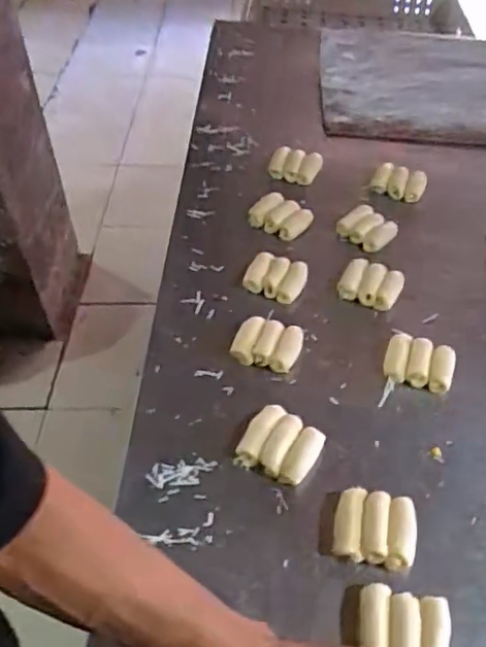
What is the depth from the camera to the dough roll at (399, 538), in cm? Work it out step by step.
Edges: (406, 496), (399, 570)
Physical span across the view ≈ 7.2 cm
Span in the image = sqrt((406 - 399)^2 + (570 - 496)^2) = 74 px
Focal length ≈ 600 px
Depth = focal length * physical span / span in the image = 600 * 7.2 / 74 = 58.4 cm
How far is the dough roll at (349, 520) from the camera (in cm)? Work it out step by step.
Edges: (355, 487), (351, 560)
Physical span across the view ≈ 7.1 cm
Span in the image = sqrt((355 - 351)^2 + (560 - 487)^2) = 73 px
Depth = focal length * physical span / span in the image = 600 * 7.1 / 73 = 58.4 cm
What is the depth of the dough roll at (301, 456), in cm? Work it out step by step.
Edges: (317, 429), (285, 484)
Physical span across the view ≈ 6.6 cm
Span in the image = sqrt((317 - 285)^2 + (484 - 429)^2) = 64 px
Depth = focal length * physical span / span in the image = 600 * 6.6 / 64 = 61.9 cm
